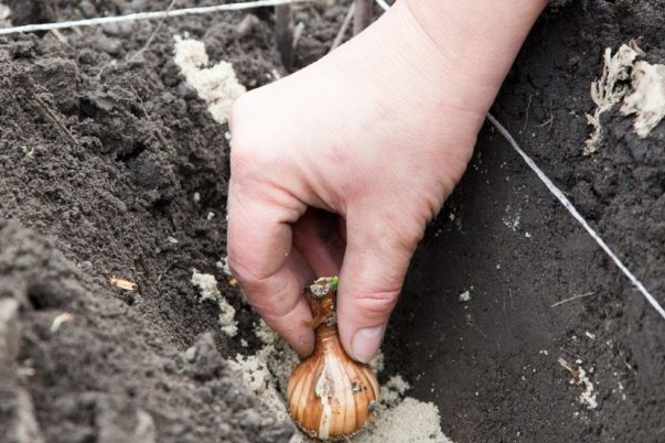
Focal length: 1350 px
A gripper closing on the bulb papery skin at (331, 382) needs an opening of about 1.4 inches.
Relative to the camera, the bulb papery skin at (331, 382) sits at a depth of 21.8 inches.
Tip to tip, the bulb papery skin at (331, 382) measures about 2.6 inches.
